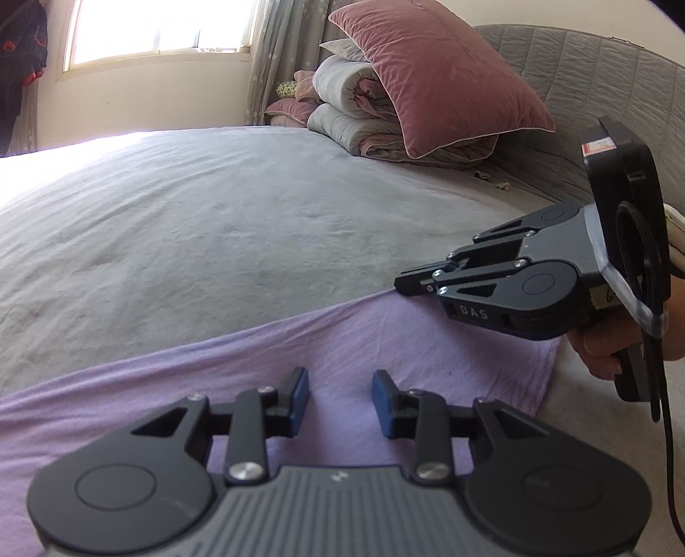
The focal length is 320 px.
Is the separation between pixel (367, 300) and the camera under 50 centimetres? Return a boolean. True
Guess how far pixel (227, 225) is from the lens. Approximately 29 centimetres.
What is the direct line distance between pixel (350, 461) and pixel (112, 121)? Approximately 241 centimetres.
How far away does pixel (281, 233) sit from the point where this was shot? Approximately 29 centimetres.
